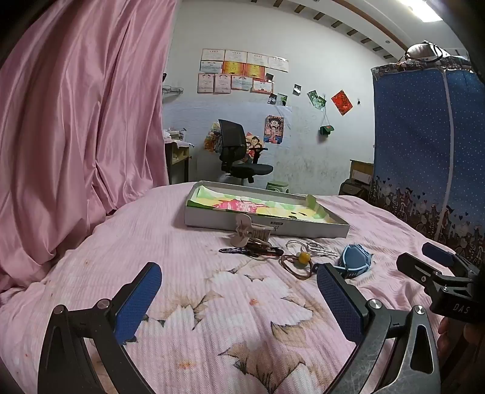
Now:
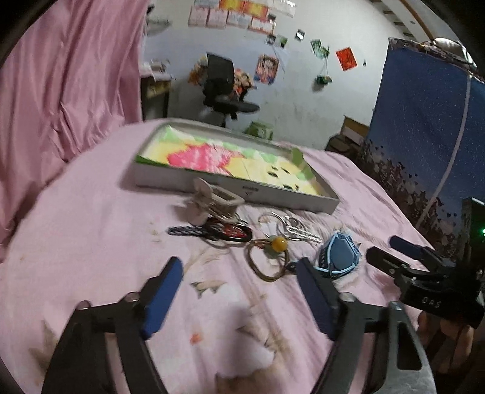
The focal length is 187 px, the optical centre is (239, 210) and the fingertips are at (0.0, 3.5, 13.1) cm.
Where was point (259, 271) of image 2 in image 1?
[292, 271]
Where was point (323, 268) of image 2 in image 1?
[341, 266]
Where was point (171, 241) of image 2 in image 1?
[224, 255]
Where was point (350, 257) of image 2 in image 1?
[363, 259]
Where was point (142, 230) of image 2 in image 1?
[200, 249]
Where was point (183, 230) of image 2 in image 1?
[231, 249]
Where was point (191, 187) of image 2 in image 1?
[232, 224]
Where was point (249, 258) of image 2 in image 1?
[283, 263]
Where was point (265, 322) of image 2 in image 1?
[301, 295]
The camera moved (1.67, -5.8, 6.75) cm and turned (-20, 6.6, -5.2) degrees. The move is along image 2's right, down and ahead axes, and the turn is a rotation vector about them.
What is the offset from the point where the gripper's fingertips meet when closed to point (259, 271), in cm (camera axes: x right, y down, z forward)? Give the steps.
Match in image 1: (292, 271)
Lens distortion: small
Without the rotation = (292, 271) rotated by (20, -6.6, 5.2) degrees = (265, 206)
Shift in y = 206 - 271 = -65 px
Pixels from centre = 206 - 210 = -4 px
Depth = (focal length · move down - pixels from centre · move ahead) / shift = (187 · (-5.8) - (-4) · 6.75) / (-65) = (-1084.6 - (-27)) / (-65) = -1057.6 / (-65) = 16.3 cm
Right of the camera ≈ 1.8 cm
Down from the camera ≈ 5.5 cm
From the fingertips = (right, down, depth) - fingertips = (1.8, 5.5, 16.3) - (0.0, 3.5, 13.1) = (1.8, 2.0, 3.2) cm
Is that point where the fingertips would close? no
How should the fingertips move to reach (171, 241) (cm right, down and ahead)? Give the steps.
Match in image 1: (224, 255)
Lens distortion: small
Without the rotation = (224, 255) rotated by (20, -6.6, 5.2) degrees = (201, 186)
Shift in y = 186 - 241 = -55 px
Pixels from centre = 186 - 210 = -24 px
Depth = (focal length · move down - pixels from centre · move ahead) / shift = (187 · (-5.8) - (-24) · 6.75) / (-55) = (-1084.6 - (-162)) / (-55) = -922.6 / (-55) = 16.8 cm
Right of the camera ≈ -6.4 cm
Down from the camera ≈ 2.9 cm
From the fingertips = (right, down, depth) - fingertips = (-6.4, 2.9, 16.8) - (0.0, 3.5, 13.1) = (-6.4, -0.6, 3.7) cm
Is that point where the fingertips would close? no
